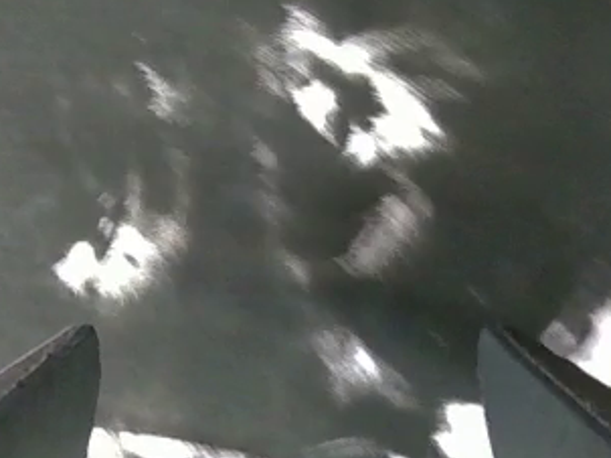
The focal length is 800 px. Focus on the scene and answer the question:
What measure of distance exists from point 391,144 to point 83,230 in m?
0.078

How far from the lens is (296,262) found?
0.180m

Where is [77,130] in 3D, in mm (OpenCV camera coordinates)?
(-52, -22, 181)

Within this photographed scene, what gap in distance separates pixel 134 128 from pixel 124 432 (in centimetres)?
8.5

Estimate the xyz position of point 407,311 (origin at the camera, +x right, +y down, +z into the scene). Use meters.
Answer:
(0.023, 0.018, 0.178)

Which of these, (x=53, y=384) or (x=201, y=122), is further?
(x=201, y=122)

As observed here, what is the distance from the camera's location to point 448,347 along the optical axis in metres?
0.179

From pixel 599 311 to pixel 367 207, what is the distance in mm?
53

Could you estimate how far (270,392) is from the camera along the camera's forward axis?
0.642 feet

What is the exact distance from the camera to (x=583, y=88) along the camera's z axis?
0.494 ft

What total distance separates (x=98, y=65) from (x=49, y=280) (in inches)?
2.29

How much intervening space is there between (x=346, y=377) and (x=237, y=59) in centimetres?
7.8

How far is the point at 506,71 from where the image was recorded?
153 millimetres

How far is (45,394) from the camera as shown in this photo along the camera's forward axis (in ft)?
0.384

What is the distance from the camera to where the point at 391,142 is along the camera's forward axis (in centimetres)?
16.4

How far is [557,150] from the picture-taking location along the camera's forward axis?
15.6 cm

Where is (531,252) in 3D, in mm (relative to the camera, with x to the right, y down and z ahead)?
(47, 5, 166)

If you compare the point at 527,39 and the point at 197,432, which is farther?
the point at 197,432

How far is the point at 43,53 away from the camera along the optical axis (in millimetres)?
176
